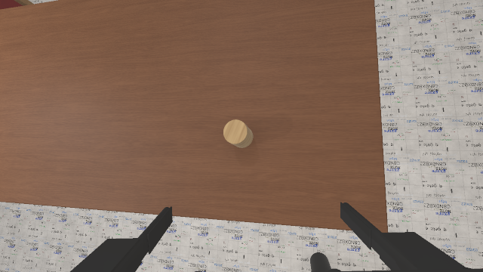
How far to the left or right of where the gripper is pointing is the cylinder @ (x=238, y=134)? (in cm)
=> 2.0 cm left
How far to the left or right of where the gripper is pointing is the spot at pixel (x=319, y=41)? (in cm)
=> 13.7 cm right
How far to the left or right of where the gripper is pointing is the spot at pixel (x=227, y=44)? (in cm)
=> 4.6 cm left
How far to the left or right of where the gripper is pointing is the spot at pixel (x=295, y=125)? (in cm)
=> 8.7 cm right
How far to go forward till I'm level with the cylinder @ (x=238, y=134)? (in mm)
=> 283 mm
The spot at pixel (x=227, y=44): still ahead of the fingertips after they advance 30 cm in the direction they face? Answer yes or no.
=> Yes
